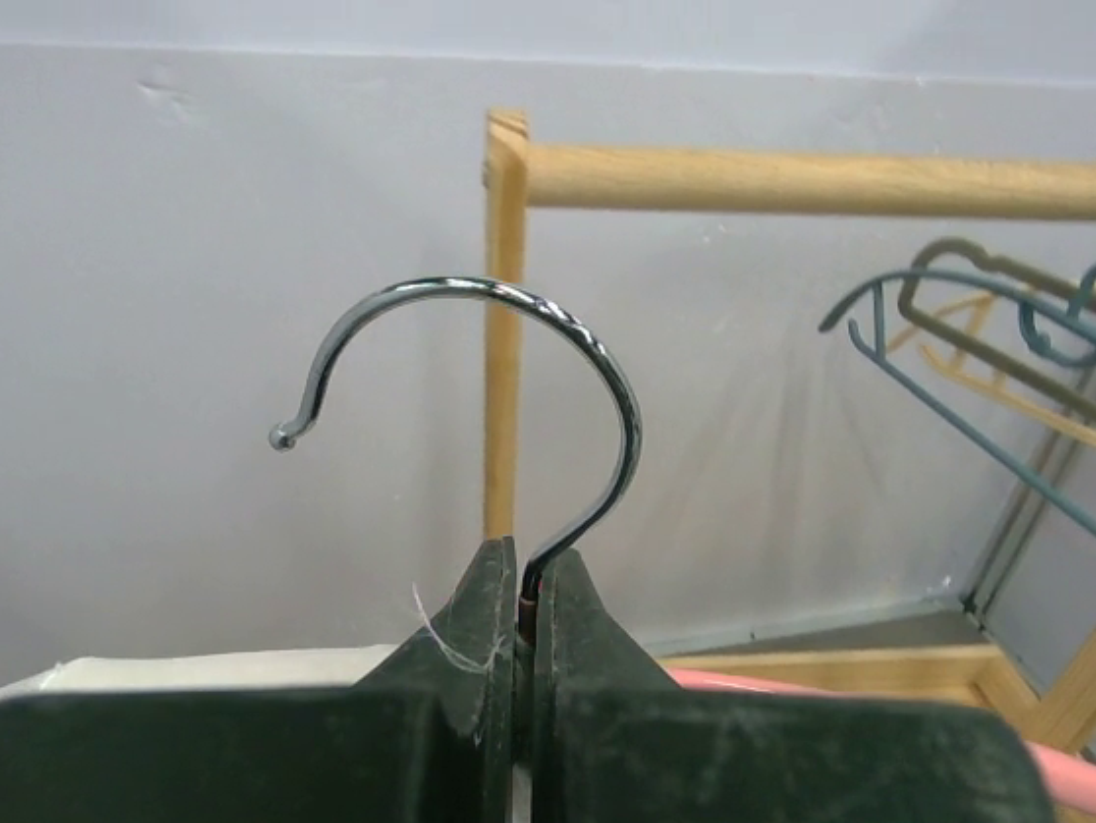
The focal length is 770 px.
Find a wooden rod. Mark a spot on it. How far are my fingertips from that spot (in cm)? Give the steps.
Where the fingertips would meet: at (523, 562), depth ≈ 14.9 cm
Wooden rod: at (584, 177), depth ≈ 34.3 cm
Ahead = object depth - fingertip depth = 34.3 - 14.9 = 19.4 cm
Right of the fingertips ≈ 2.4 cm
Down from the fingertips ≈ -15.0 cm
Total distance = √(ahead² + right² + down²) = √(19.4² + 2.4² + (-15.0)²) = 24.6 cm
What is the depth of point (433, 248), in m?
0.566
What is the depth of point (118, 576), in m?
0.661
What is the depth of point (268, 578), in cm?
70.0
